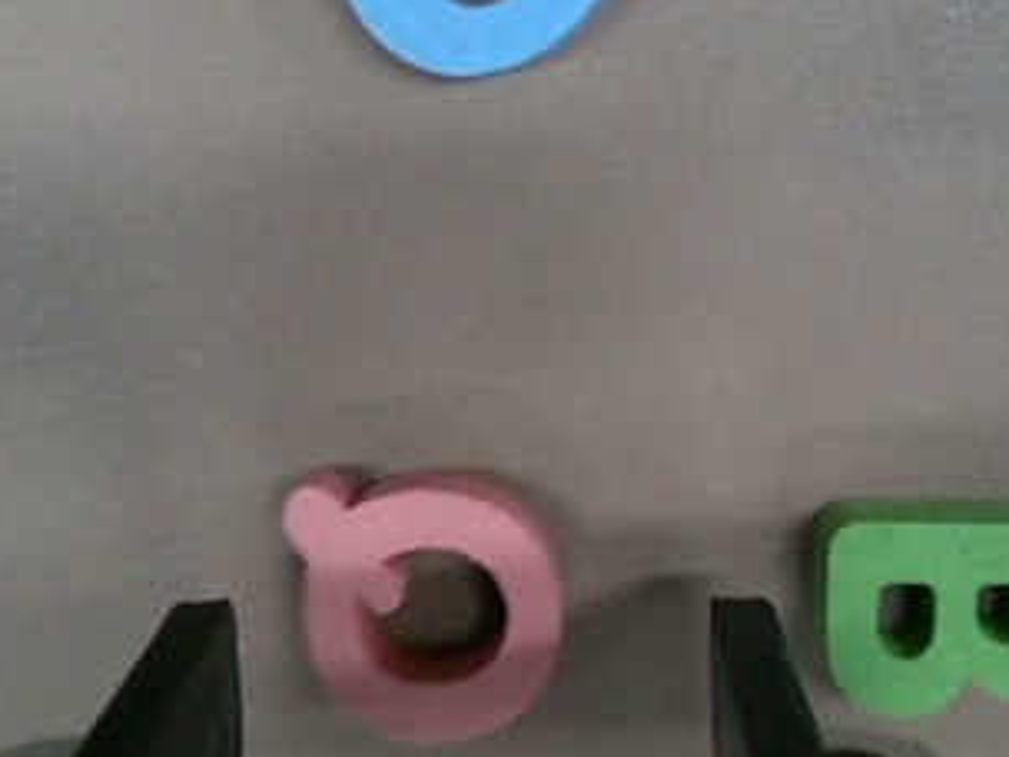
> Suppose the fingers open to 2 cm. Is the pink letter narrow enough to slip between them? Answer yes or no.
no
> Toward which side of the image, left or right, must the pink letter move to be horizontally centred?
right
